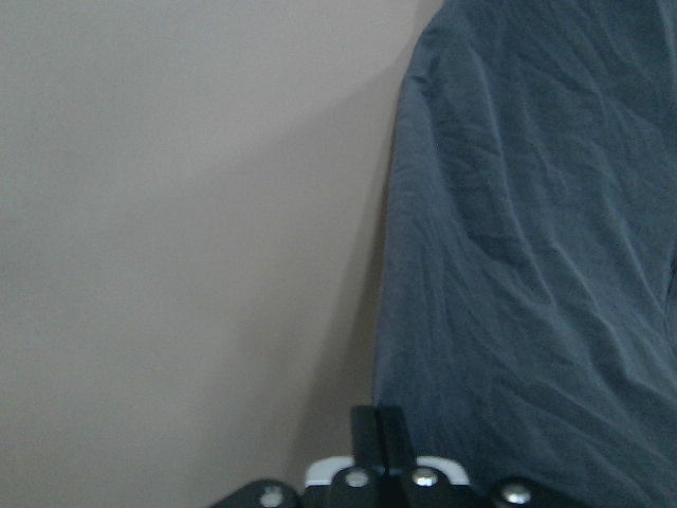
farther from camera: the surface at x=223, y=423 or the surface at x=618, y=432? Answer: The surface at x=618, y=432.
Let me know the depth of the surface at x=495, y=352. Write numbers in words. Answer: Twenty centimetres.
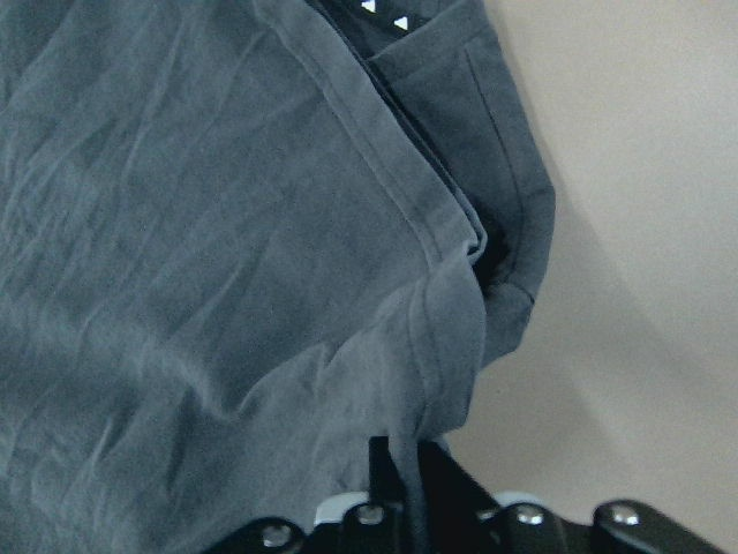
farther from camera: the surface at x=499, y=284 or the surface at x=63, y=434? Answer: The surface at x=63, y=434.
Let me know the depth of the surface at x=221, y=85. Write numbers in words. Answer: Twenty-five centimetres.
